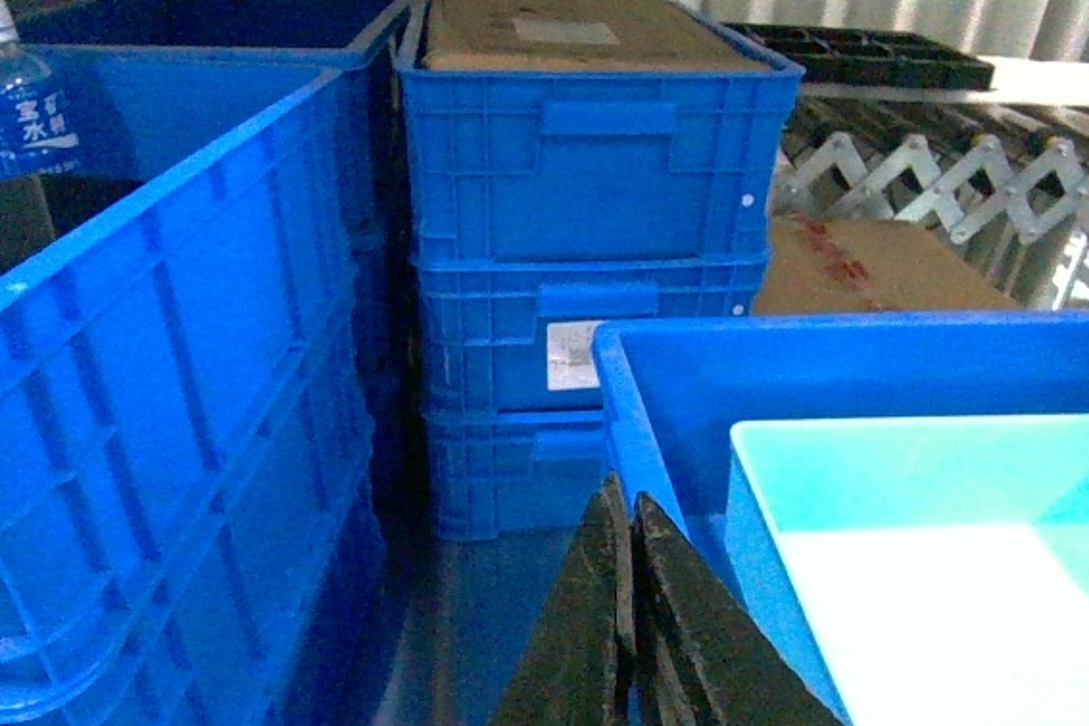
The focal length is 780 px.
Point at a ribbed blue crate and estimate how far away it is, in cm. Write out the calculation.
Location: (536, 168)
Edges: (408, 131), (774, 151)
Size in the image = sqrt((774 - 408)^2 + (151 - 131)^2) = 367 px
Physical size: about 29.4 cm
Distance = focal length * physical size / size in the image = 780 * 29.4 / 367 = 62.5 cm
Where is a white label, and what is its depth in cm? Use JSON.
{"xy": [569, 340], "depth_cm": 69.2}
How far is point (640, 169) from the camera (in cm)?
62.9
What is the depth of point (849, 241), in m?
1.05
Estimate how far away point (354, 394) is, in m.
0.67
